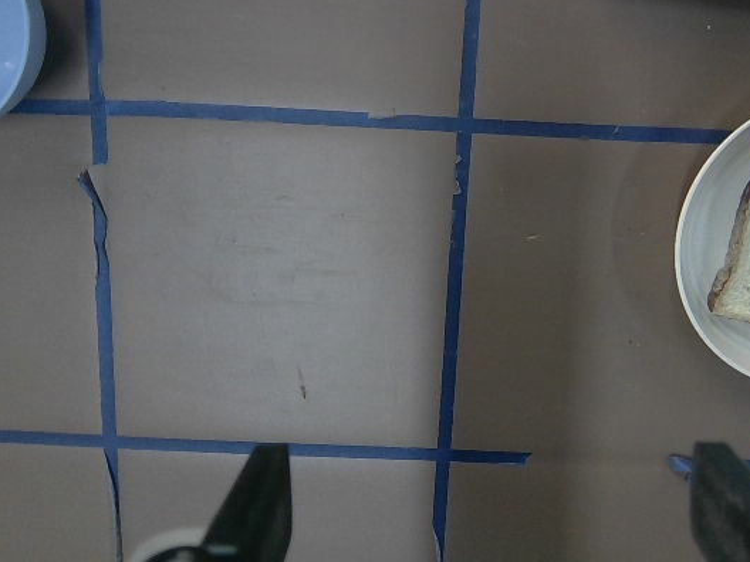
**fingertips past the blue bowl @ (9, 7) after moving the gripper 50 cm forward?**
Yes

**So, is the blue bowl @ (9, 7) currently right of my fingers?**
No

